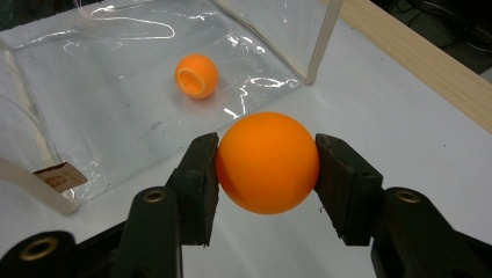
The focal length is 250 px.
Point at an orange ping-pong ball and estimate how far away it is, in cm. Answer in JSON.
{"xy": [197, 72], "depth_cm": 21.5}
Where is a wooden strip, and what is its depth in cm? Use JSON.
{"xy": [456, 83], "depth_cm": 30.0}
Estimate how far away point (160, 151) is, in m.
0.218
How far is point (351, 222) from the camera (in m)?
0.073
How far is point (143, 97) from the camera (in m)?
0.244
